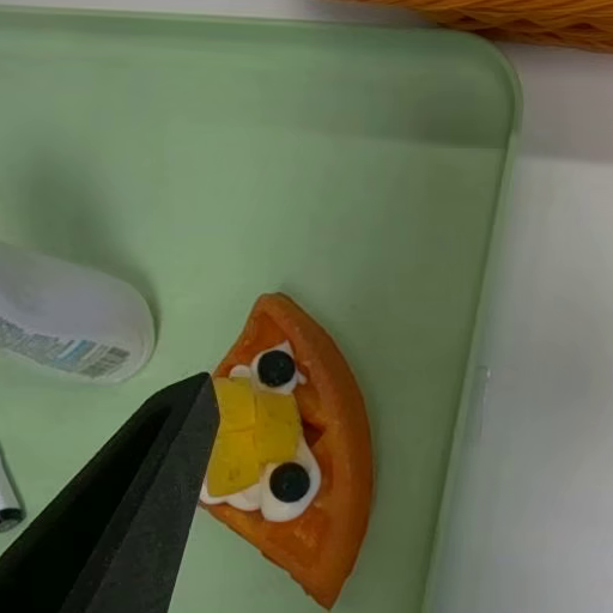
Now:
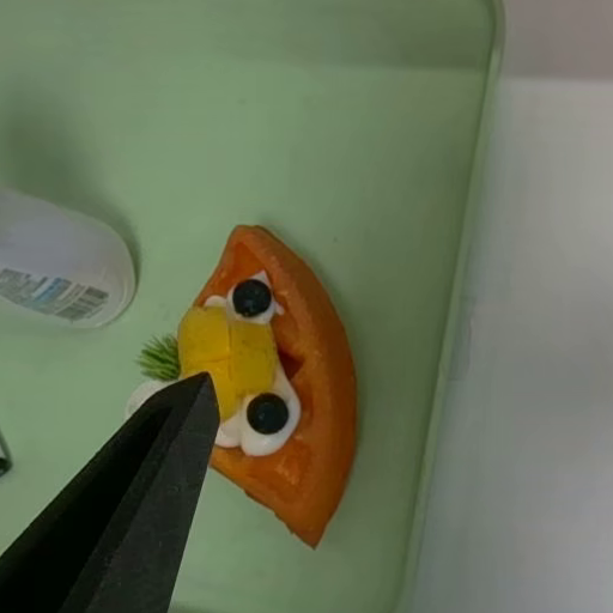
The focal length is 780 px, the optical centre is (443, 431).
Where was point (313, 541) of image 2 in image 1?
[328, 603]
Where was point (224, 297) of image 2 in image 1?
[249, 366]
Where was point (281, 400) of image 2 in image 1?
[303, 469]
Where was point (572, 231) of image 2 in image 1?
[584, 305]
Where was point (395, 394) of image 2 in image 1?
[410, 458]
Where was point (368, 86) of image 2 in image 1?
[388, 158]
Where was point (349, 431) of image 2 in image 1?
[366, 495]
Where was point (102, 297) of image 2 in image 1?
[123, 356]
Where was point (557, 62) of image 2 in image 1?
[571, 143]
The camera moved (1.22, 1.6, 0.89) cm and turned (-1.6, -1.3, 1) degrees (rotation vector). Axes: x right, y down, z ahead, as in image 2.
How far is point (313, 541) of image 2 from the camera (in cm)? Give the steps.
Match in image 1: (328, 603)
Lens distortion: small
Without the rotation = (328, 603) rotated by (1.6, 1.3, -1) degrees = (349, 582)
Disparity in y = 582 - 541 = 41 px
Pixels from centre = 582 - 431 = 151 px
Depth = (focal length · move down - pixels from centre · move ahead) / disparity = (780 · 1.6 - 151 · 0.89) / 41 = (1248 - 134.39) / 41 = 1113.61 / 41 = 27.2 cm
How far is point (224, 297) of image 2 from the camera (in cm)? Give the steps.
Match in image 1: (249, 366)
Lens distortion: small
Without the rotation = (249, 366) rotated by (1.6, 1.3, -1) degrees = (266, 348)
Disparity in y = 348 - 297 = 51 px
Pixels from centre = 348 - 431 = -83 px
Depth = (focal length · move down - pixels from centre · move ahead) / disparity = (780 · 1.6 - (-83) · 0.89) / 51 = (1248 - (-73.87)) / 51 = 1321.87 / 51 = 25.9 cm
